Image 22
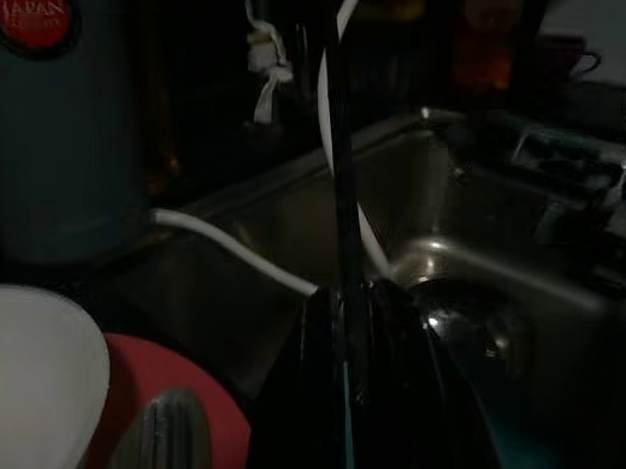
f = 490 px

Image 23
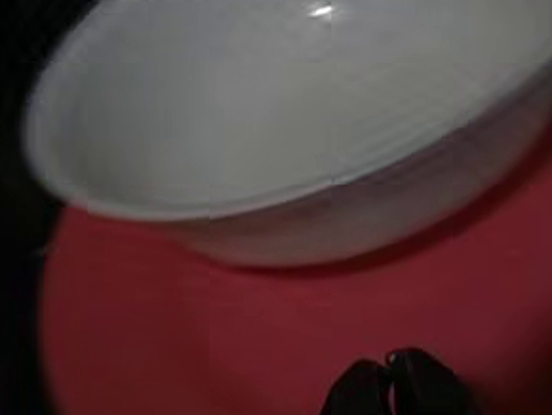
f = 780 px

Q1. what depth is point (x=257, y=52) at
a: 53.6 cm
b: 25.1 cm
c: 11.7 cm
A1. b

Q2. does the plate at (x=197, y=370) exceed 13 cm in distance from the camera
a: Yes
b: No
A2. a

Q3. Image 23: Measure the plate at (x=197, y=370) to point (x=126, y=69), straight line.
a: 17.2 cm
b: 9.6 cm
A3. b

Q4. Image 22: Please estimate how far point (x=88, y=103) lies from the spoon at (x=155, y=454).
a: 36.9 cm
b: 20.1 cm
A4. b

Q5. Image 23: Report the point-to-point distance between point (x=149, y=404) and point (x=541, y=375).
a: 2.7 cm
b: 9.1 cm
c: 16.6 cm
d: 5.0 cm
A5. b

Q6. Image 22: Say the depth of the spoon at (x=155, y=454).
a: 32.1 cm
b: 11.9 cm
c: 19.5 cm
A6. c

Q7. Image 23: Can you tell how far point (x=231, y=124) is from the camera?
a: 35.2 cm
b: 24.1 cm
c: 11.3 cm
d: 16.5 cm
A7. b

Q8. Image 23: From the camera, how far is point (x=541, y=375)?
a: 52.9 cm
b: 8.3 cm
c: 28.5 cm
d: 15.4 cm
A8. d

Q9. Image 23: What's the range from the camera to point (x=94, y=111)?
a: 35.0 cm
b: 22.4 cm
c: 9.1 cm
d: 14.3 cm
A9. b

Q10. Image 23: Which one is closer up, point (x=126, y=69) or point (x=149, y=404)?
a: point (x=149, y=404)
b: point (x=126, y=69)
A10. a

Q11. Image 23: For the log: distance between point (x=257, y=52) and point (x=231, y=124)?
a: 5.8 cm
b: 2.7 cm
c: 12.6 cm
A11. b

